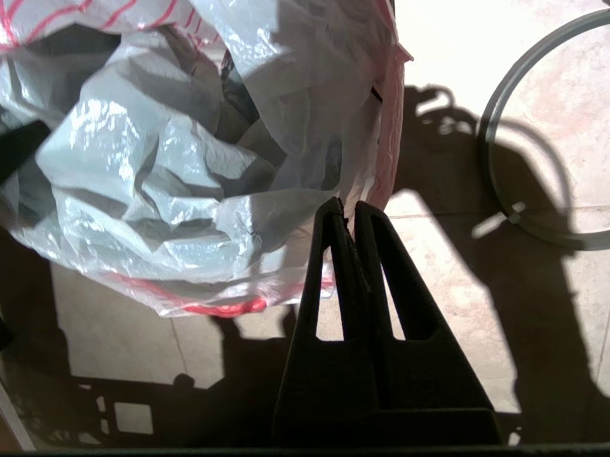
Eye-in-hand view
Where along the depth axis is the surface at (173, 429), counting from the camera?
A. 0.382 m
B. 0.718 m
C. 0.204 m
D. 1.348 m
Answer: B
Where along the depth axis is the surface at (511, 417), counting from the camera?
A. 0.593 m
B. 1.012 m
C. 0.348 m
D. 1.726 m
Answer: A
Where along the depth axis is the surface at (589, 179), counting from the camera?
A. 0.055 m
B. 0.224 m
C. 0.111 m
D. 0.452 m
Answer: D
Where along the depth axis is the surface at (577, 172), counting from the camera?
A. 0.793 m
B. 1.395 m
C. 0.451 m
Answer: C
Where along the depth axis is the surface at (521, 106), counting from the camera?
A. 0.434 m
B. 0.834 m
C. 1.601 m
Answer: A
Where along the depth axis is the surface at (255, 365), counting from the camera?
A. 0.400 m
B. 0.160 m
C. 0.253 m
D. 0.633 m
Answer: D
